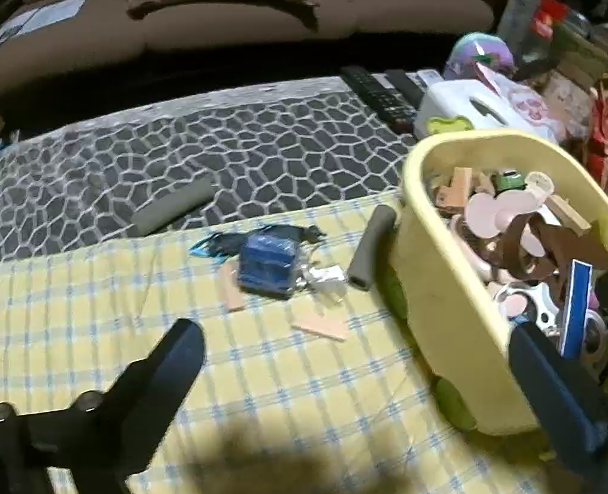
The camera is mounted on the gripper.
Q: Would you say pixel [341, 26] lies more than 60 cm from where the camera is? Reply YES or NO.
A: YES.
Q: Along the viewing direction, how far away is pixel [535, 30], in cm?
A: I'd estimate 53.7 cm.
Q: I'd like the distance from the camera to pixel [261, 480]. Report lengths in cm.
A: I'd say 25.7 cm.
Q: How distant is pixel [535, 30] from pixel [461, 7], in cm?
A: About 68.8 cm apart.
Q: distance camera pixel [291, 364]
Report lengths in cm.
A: It's 32.1 cm away.
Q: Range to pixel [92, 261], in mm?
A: Somewhere near 356 mm.
